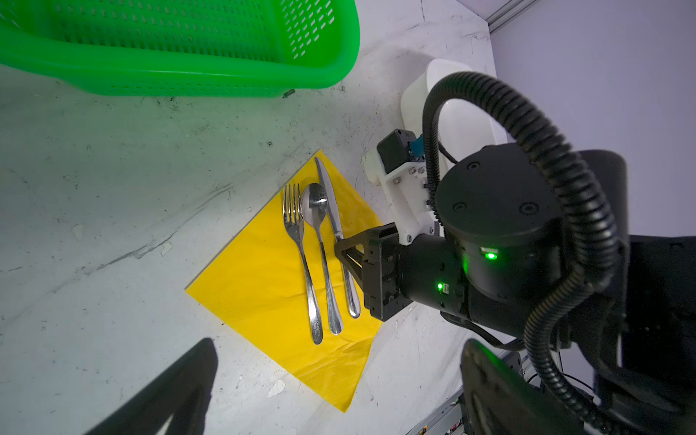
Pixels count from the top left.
Distance from the jaw tips to the spoon located at [320, 241] along the approach axis?

18.2 centimeters

Compute the lateral displacement of the spoon located at [320, 241] from the center of the fingertips.

left 2.3 centimeters

What direction, left or right, puts the gripper in line with the fork located at [301, 256]?

left

Along the approach direction, how far must the gripper still advance to reach the knife located at [331, 203]?

20.1 centimeters

How far are the tips of the gripper jaws from the yellow paper napkin located at [259, 274]?

17.3 centimeters

How far ahead of the fingertips, along the approach axis, is the fork located at [301, 256]?

16.1 centimeters

